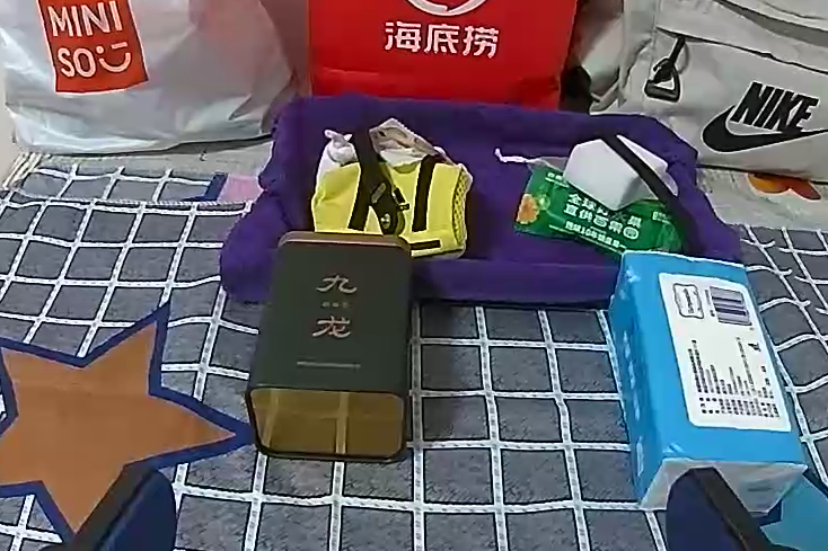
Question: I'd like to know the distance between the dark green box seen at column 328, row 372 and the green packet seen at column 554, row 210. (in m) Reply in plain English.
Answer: Roughly 0.249 metres.

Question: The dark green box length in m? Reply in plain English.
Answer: I'd put the dark green box at 0.131 metres.

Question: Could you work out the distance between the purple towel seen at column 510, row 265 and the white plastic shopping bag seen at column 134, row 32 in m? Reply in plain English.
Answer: I get 0.323 metres.

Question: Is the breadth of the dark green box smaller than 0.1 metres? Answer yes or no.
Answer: Yes.

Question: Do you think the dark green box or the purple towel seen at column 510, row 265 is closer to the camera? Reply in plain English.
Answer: Pretty sure it's the dark green box.

